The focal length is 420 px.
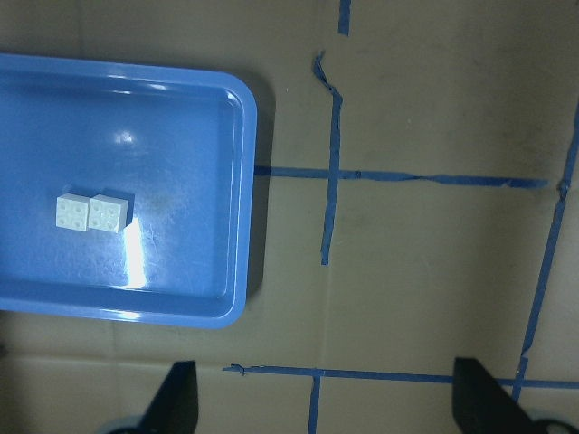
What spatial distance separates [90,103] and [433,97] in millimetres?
342

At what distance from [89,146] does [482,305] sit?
0.459 meters

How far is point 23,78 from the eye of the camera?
402mm

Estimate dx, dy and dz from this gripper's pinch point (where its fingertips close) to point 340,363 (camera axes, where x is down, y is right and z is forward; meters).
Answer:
(0.116, 0.043, 0.334)

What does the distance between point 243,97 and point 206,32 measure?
7.7 cm

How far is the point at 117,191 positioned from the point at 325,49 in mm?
259

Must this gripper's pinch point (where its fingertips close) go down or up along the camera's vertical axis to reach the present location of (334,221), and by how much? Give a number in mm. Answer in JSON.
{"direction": "up", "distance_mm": 52}

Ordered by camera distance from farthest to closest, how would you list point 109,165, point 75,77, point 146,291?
point 146,291 → point 109,165 → point 75,77

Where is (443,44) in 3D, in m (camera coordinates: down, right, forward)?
(-0.161, 0.141, 0.396)

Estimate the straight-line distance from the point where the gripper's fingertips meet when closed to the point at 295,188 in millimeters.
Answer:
292

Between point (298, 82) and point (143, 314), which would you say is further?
point (143, 314)

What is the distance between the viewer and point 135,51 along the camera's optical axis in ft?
1.331

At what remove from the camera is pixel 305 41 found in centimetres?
39.9

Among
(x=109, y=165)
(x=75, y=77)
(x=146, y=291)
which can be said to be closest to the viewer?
(x=75, y=77)

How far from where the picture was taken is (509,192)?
43.3 cm

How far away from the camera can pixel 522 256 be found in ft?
1.482

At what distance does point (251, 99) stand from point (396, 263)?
232 mm

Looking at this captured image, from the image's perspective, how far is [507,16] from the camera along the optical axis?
388 millimetres

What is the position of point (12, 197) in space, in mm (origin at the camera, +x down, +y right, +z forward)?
(-18, -305, 450)

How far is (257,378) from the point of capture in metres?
0.503

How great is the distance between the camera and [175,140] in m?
0.427

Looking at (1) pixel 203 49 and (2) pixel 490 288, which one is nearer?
(1) pixel 203 49

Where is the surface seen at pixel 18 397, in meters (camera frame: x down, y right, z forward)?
(0.231, -0.347, 0.521)

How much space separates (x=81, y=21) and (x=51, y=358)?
1.268ft

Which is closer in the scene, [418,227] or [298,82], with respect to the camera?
[298,82]

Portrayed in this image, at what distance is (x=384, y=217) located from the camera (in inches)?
17.49

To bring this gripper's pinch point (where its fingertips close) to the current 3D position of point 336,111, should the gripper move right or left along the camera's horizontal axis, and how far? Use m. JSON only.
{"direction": "right", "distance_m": 0.031}
